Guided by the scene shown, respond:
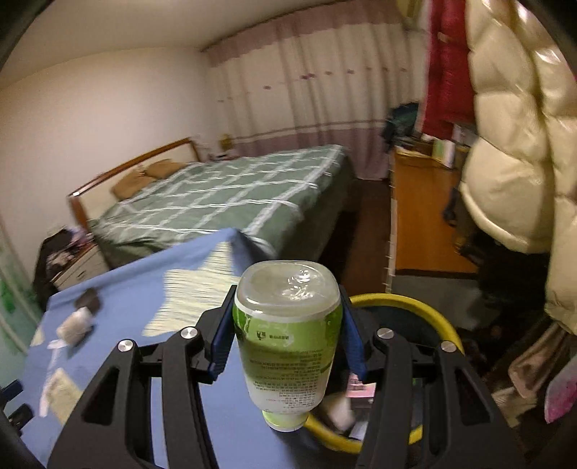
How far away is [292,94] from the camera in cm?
249.4

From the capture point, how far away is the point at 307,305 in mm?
88

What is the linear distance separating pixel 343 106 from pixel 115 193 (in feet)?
9.253

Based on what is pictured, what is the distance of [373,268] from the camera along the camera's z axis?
4.626 feet

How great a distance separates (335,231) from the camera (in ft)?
6.286

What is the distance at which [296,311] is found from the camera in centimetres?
8.4

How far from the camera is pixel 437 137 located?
41.1cm

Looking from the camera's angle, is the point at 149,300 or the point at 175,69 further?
the point at 175,69

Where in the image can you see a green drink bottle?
[286, 346]

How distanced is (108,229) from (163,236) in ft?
3.134

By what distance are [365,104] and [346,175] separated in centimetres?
120.7

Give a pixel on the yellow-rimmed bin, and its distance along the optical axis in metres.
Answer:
(414, 307), 0.275 metres

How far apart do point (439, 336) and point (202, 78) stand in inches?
153.72

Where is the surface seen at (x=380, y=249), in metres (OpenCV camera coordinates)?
(0.710, 0.097, 1.559)

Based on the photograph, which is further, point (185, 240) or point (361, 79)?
point (361, 79)

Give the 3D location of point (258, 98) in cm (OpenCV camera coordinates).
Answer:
(-39.9, -194.6, 268.4)

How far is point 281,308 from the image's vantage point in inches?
3.35

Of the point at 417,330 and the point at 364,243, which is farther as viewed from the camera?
the point at 364,243

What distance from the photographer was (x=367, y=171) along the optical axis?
2609 mm
